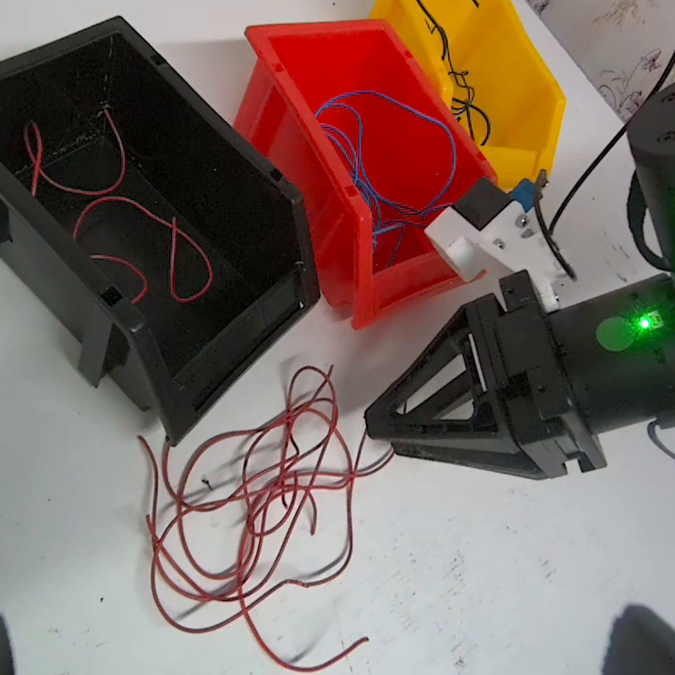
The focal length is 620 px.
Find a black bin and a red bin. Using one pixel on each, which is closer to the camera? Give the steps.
Black bin: pixel (21, 68), depth ≈ 30.2 cm
Red bin: pixel (318, 37), depth ≈ 41.2 cm
Compare the depths: 30.2 < 41.2
Answer: black bin
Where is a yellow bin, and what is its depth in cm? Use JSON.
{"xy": [508, 28], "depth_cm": 52.4}
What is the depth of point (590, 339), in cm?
27.3
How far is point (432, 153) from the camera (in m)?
0.428
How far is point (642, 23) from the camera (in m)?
0.729
